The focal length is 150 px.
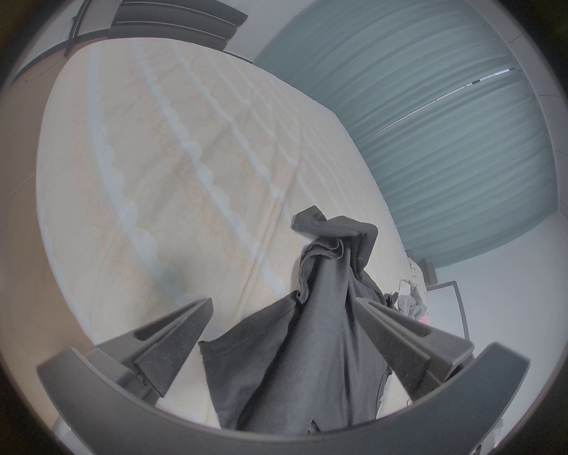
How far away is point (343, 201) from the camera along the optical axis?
1.151 feet

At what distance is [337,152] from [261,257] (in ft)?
1.68

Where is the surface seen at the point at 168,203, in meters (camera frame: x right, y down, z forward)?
(-0.090, -0.019, 0.102)

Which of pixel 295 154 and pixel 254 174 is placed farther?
pixel 295 154

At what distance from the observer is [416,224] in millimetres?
1307

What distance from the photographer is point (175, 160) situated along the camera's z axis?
11.4 cm

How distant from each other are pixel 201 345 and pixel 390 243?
0.81 metres

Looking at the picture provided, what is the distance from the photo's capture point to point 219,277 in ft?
0.37

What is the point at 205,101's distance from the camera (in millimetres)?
157

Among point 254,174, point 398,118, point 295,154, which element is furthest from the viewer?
point 398,118

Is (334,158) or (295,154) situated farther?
(334,158)

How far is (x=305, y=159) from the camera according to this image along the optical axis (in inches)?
11.35

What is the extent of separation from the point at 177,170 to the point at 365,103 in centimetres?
167.6

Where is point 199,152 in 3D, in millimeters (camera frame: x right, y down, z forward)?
(-84, -75, 133)

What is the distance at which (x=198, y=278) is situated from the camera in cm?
10.3

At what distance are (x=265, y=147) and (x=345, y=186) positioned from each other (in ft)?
0.94

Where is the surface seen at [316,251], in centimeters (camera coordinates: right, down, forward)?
(4.0, 2.9, 18.4)

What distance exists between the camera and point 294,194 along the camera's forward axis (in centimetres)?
21.9

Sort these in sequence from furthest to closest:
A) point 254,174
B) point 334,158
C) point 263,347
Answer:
1. point 334,158
2. point 254,174
3. point 263,347

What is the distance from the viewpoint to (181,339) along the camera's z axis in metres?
0.06

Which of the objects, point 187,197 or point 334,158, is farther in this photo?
point 334,158

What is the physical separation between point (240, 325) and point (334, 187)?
0.33 meters

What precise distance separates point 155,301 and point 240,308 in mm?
65
